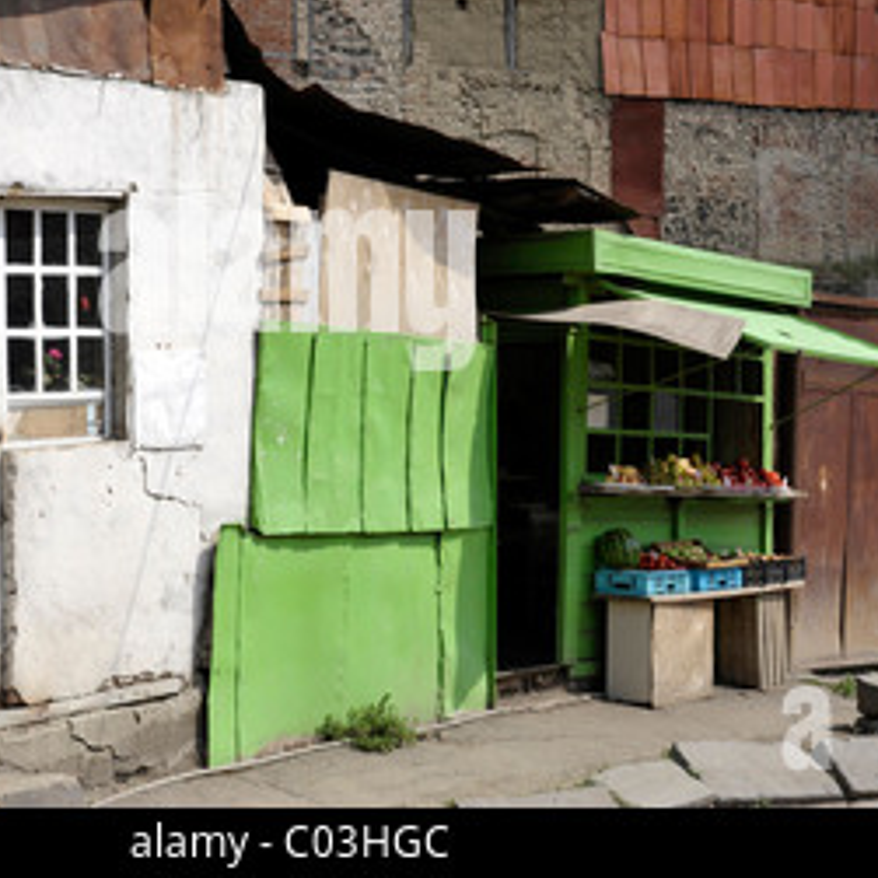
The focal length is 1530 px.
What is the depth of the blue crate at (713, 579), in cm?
1019.5
